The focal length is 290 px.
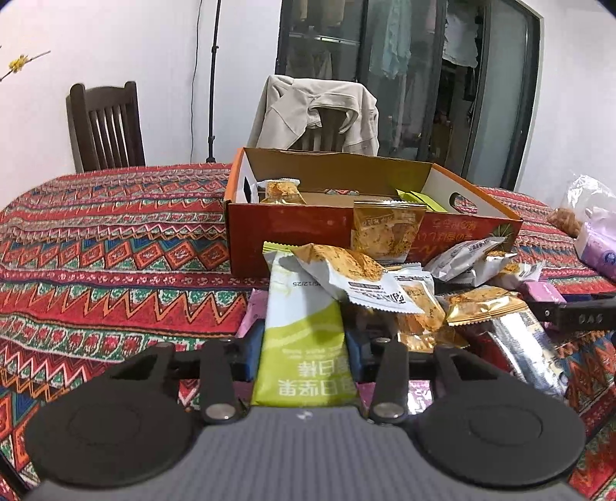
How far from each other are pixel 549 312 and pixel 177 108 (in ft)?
5.245

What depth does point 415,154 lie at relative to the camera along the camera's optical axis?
2.107 m

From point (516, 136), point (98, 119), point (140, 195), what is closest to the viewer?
point (140, 195)

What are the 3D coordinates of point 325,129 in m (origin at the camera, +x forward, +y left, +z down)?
(1.142, -0.082, -0.545)

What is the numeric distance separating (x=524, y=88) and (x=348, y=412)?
2.955 m

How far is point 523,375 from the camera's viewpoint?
0.432ft

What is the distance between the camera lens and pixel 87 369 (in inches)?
5.44

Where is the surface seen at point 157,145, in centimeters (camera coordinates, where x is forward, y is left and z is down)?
(112.6, 68.7, -51.3)

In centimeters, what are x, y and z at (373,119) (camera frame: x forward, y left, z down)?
(111.0, -28.5, -59.1)

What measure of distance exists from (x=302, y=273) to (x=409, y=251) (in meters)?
0.131

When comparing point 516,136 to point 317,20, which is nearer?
point 317,20

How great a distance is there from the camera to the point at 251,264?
0.777 ft

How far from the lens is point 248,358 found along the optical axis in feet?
0.317

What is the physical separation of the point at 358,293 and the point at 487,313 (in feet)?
0.324

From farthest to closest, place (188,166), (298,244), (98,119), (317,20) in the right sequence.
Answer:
(317,20) → (98,119) → (188,166) → (298,244)

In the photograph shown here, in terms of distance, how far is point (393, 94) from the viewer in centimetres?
209.4

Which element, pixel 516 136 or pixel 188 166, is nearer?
pixel 188 166

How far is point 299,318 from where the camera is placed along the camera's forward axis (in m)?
0.135

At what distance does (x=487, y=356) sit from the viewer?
15.8cm

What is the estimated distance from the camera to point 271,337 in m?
0.122

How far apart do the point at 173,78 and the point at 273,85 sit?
0.563 metres

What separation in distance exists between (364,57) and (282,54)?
1.828 ft

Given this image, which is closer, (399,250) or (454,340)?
(454,340)
